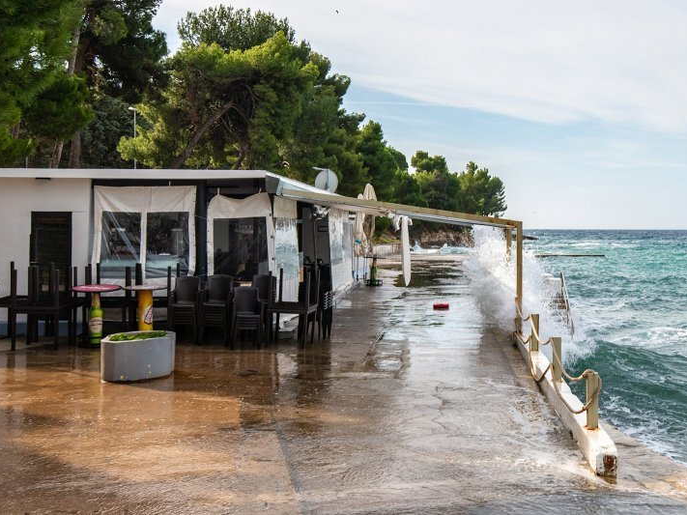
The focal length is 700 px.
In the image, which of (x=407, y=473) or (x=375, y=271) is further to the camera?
(x=375, y=271)

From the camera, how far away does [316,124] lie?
3577 centimetres

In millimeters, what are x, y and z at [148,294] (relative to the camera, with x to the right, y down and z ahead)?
(-2780, 523, 9991)

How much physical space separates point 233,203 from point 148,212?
1367 millimetres

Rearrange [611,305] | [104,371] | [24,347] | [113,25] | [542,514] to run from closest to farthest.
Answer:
[542,514] → [104,371] → [24,347] → [113,25] → [611,305]

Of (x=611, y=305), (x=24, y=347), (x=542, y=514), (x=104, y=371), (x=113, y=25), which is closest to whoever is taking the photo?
(x=542, y=514)

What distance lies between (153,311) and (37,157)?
23.7 metres

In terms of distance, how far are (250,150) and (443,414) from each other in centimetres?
2440

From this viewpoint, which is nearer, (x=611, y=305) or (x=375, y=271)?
(x=375, y=271)

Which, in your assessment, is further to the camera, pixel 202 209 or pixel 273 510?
pixel 202 209

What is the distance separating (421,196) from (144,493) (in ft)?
230

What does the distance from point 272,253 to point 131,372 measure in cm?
368

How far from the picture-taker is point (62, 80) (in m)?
14.9

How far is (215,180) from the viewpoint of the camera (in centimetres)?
1095

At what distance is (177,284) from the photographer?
412 inches

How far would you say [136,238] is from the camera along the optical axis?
1122 centimetres

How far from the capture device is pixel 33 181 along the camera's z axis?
437 inches

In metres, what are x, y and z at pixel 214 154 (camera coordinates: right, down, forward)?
(-5.88, -4.73, 32.06)

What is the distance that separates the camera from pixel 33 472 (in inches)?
198

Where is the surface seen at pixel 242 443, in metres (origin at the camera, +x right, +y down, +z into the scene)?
(-0.82, 1.51, 5.69)

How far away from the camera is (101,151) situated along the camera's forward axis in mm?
39181

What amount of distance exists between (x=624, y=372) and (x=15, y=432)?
34.6ft

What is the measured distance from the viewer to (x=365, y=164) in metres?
53.2
